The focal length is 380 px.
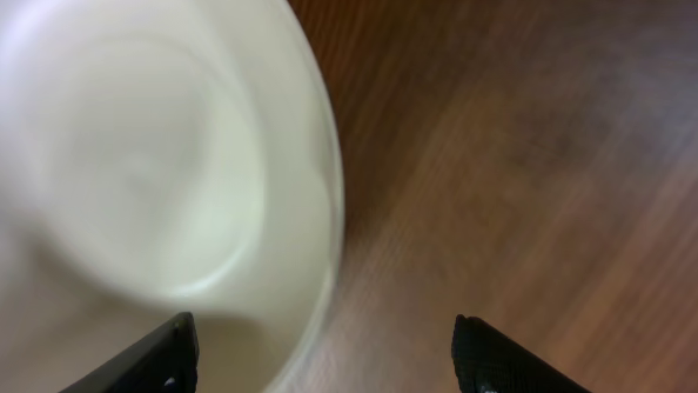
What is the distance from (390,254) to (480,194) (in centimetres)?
4.2

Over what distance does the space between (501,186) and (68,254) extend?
7.82 inches

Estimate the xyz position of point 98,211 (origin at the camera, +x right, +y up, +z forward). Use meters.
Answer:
(-0.116, -0.007, 0.172)

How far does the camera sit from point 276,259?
0.163m

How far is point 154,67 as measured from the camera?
0.152 meters

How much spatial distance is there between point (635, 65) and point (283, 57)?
121 millimetres

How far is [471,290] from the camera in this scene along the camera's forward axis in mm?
153

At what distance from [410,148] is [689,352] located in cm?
12.6

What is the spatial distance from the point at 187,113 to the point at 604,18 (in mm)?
155

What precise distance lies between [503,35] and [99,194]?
0.181 metres

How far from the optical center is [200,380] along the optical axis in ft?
0.591

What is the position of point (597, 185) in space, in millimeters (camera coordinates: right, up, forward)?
(88, 4, 138)

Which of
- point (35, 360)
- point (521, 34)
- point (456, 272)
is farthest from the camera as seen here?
point (35, 360)

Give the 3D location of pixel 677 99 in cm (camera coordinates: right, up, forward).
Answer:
(10.9, 3.2, 12.9)

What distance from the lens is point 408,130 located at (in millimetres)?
144

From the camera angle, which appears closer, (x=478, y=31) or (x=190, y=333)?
(x=190, y=333)

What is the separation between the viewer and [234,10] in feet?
0.469

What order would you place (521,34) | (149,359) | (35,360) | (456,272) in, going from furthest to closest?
1. (35,360)
2. (456,272)
3. (521,34)
4. (149,359)

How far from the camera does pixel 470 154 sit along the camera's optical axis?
0.143 meters

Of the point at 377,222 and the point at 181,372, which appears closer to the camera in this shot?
the point at 181,372

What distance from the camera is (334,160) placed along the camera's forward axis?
15.0cm

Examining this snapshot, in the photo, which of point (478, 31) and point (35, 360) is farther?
point (35, 360)

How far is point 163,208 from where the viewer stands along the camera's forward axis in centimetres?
16.5
